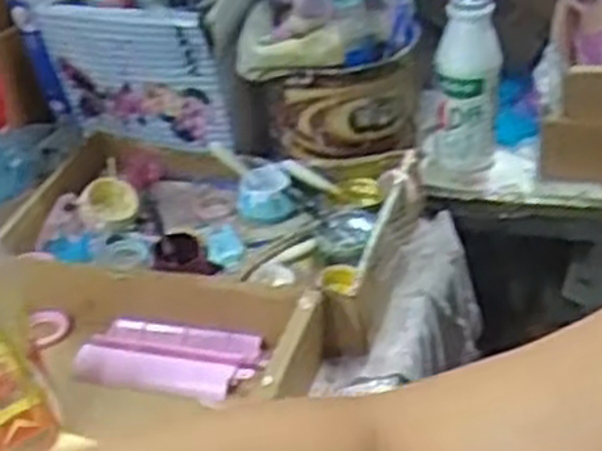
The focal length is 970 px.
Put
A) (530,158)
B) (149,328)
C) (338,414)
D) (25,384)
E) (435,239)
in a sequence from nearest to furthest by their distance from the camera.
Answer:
(338,414) → (25,384) → (149,328) → (435,239) → (530,158)

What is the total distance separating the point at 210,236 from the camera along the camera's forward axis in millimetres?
771

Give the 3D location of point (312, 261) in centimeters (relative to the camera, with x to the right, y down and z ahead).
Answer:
(0.8, 2.7, 73.5)

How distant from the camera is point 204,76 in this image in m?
0.768

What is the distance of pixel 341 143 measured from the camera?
0.788 m

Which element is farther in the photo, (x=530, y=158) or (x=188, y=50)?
(x=530, y=158)

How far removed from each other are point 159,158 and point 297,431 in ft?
1.662

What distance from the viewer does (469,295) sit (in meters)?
0.789

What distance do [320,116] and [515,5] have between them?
253 millimetres

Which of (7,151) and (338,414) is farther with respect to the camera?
(7,151)

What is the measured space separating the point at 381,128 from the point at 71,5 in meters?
0.267

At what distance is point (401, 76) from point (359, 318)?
0.775 ft

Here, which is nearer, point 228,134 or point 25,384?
point 25,384

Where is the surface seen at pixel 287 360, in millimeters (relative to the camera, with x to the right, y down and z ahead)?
(-8, 81, 573)

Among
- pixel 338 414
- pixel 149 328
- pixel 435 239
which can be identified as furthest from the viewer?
pixel 435 239

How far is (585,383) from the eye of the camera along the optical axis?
1.050 feet

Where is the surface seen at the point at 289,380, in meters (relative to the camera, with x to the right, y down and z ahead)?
(-0.007, 0.092, 0.572)

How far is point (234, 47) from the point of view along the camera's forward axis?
2.530 feet

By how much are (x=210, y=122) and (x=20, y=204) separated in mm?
169

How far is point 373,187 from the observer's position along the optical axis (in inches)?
31.12

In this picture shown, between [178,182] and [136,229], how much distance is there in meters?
0.087

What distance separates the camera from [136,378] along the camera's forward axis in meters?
0.640

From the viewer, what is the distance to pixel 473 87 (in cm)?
78.7
